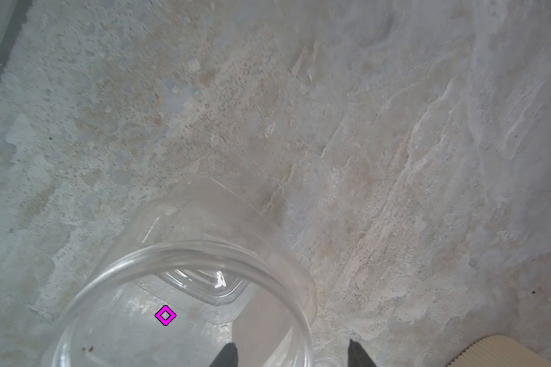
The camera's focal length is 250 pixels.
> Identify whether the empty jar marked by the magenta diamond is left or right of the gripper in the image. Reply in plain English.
Left, as far as I can tell.
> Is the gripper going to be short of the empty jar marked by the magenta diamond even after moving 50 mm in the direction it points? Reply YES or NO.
YES
